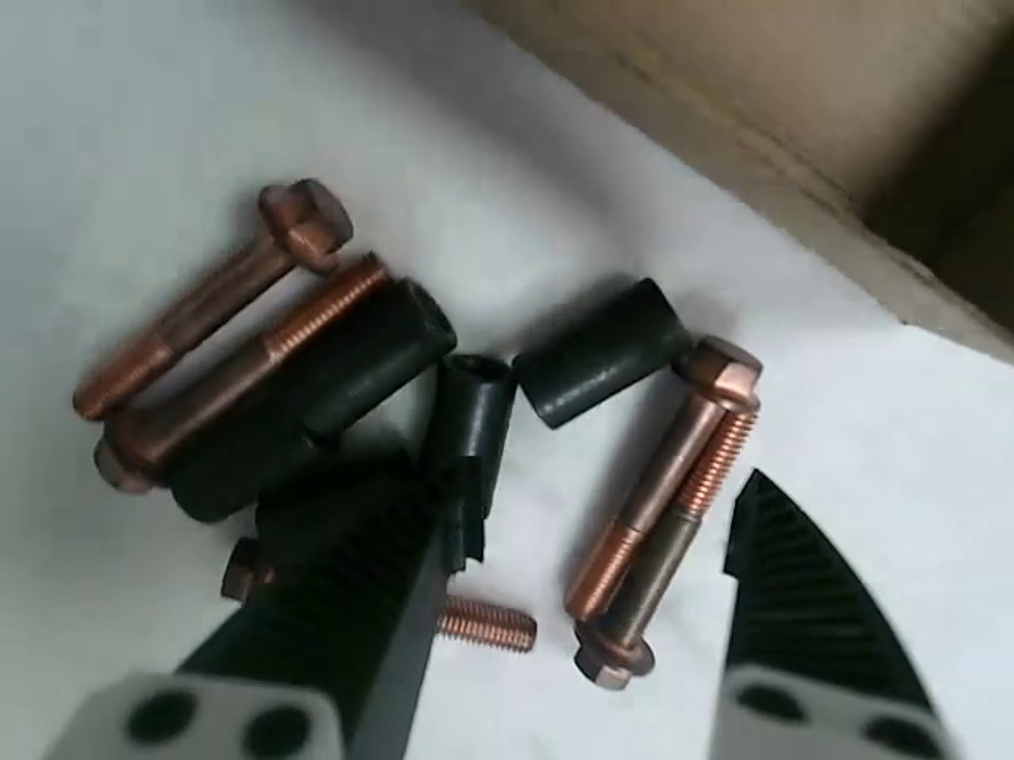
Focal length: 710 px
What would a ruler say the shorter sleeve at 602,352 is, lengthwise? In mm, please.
approximately 33 mm
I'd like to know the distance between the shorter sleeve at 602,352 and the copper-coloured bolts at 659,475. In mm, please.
approximately 33 mm
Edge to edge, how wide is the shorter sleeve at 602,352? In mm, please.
approximately 17 mm
